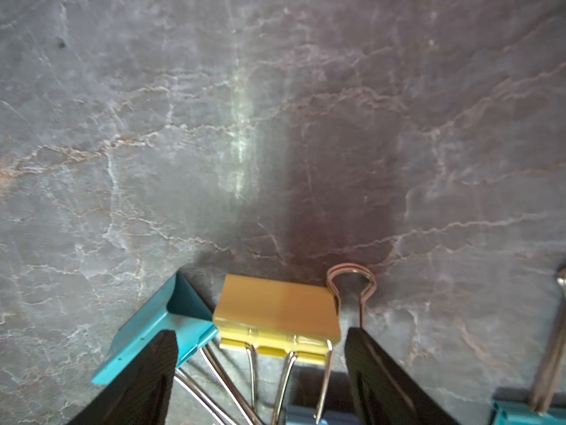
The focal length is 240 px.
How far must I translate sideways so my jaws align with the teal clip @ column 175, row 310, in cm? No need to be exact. 4 cm left
